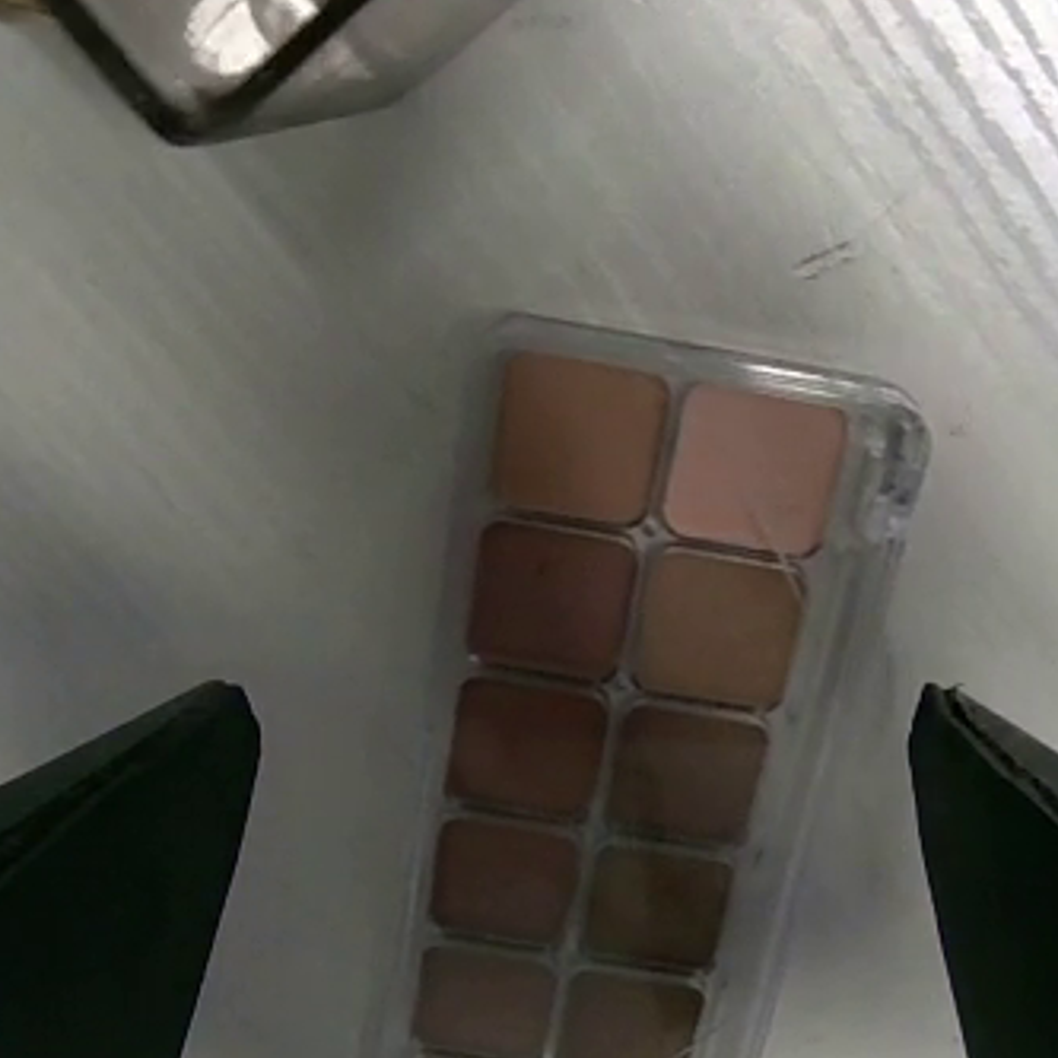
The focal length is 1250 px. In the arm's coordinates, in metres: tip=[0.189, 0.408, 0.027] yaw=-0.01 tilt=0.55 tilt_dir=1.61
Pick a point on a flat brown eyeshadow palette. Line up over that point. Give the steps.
Flat brown eyeshadow palette: pixel (649, 770)
Going straight down, the gripper lands at: (586, 686)
Error right in the image ≈ 0.008 m
Error up in the image ≈ -0.012 m
Image right, in the arm's axes = (cos(yaw), sin(yaw)) = (cos(-0.01), sin(-0.01)) = (1.000, -0.010)
Image up, in the arm's axes = (-sin(yaw), cos(yaw)) = (0.010, 1.000)
Move = error right × image right + error up × image up = 0.008 × (1.000, -0.010) + (-0.012) × (0.010, 1.000) = (0.008, -0.012) m
Goal = tip + move = (0.189, 0.408) + (0.008, -0.012) = (0.197, 0.396) m
Length of the move = √(0.008² + (-0.012)²) = 0.014 m
Lined up before the move (within 0.02 m)? 0.014 < 0.02, so yes
